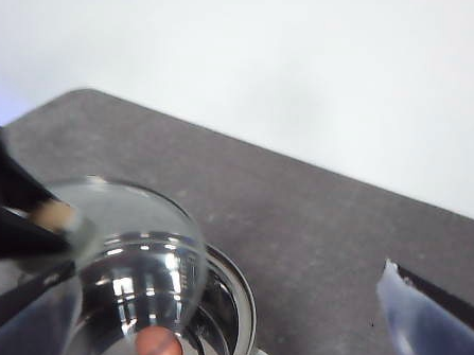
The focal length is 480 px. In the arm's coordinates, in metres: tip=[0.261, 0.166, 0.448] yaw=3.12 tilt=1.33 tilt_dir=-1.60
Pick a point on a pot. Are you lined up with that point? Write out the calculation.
Pot: at (242, 302)
Going straight down, the gripper lands: below the image
Error right in the image: about 0.033 m
Error up in the image: about 0.236 m
Image right, in the arm's axes = (cos(yaw), sin(yaw)) = (cos(3.12), sin(3.12)) = (-1.000, 0.022)
Image up, in the arm's axes = (-sin(yaw), cos(yaw)) = (-0.022, -1.000)
Move = error right * image right + error up * image up = 0.033 * (-1.000, 0.022) + 0.236 * (-0.022, -1.000) = (-0.038, -0.235) m
Goal = tip + move = (0.261, 0.166) + (-0.038, -0.235) = (0.223, -0.069) m
Distance to move = sqrt((-0.038)^2 + (-0.235)^2) = 0.238 m
Lined up (within 0.02 m)? 0.238 >= 0.02, so no
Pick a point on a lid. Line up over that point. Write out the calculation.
Lid: at (142, 235)
Going straight down, the gripper lands: below the image
Error right in the image: about -0.082 m
Error up in the image: about 0.316 m
Image right, in the arm's axes = (cos(yaw), sin(yaw)) = (cos(3.12), sin(3.12)) = (-1.000, 0.022)
Image up, in the arm's axes = (-sin(yaw), cos(yaw)) = (-0.022, -1.000)
Move = error right * image right + error up * image up = -0.082 * (-1.000, 0.022) + 0.316 * (-0.022, -1.000) = (0.075, -0.318) m
Goal = tip + move = (0.261, 0.166) + (0.075, -0.318) = (0.336, -0.152) m
Distance to move = sqrt(0.075^2 + (-0.318)^2) = 0.327 m
Lined up already (within 0.02 m)? 0.327 >= 0.02, so no
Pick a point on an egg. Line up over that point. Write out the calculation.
Egg: at (160, 349)
Going straight down, the gripper lands: below the image
Error right in the image: about -0.050 m
Error up in the image: about 0.227 m
Image right, in the arm's axes = (cos(yaw), sin(yaw)) = (cos(3.12), sin(3.12)) = (-1.000, 0.022)
Image up, in the arm's axes = (-sin(yaw), cos(yaw)) = (-0.022, -1.000)
Move = error right * image right + error up * image up = -0.050 * (-1.000, 0.022) + 0.227 * (-0.022, -1.000) = (0.045, -0.228) m
Goal = tip + move = (0.261, 0.166) + (0.045, -0.228) = (0.306, -0.062) m
Distance to move = sqrt(0.045^2 + (-0.228)^2) = 0.232 m
Lined up already (within 0.02 m)? 0.232 >= 0.02, so no
